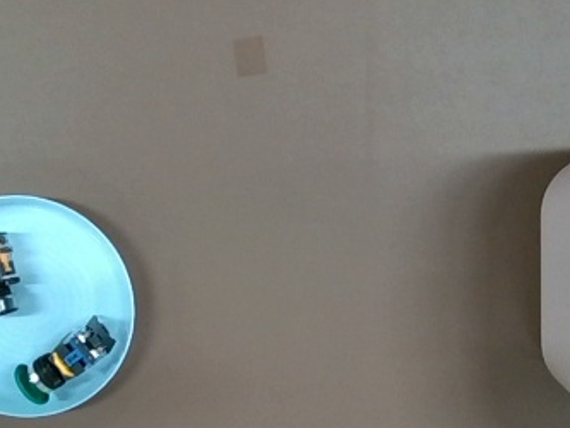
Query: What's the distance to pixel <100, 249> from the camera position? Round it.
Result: From the viewpoint of this photo, pixel <100, 249> is 21 inches away.
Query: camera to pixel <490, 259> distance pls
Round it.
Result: Pixel <490, 259> is at a depth of 22 inches.
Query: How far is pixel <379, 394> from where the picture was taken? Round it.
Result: From the lens, pixel <379, 394> is about 22 inches away.
